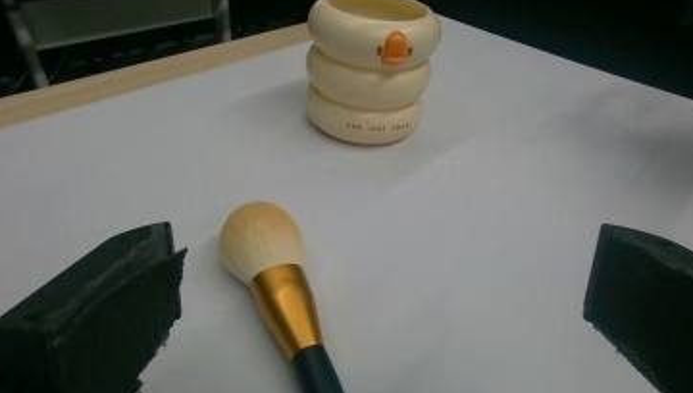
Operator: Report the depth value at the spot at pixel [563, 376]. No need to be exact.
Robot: 21 centimetres
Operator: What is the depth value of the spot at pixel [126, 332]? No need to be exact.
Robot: 7 centimetres
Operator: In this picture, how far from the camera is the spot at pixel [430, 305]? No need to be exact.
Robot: 24 centimetres
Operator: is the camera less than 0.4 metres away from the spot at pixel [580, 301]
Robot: Yep
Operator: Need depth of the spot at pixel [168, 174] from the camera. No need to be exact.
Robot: 30 centimetres
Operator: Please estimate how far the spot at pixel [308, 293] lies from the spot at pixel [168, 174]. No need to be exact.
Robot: 15 centimetres
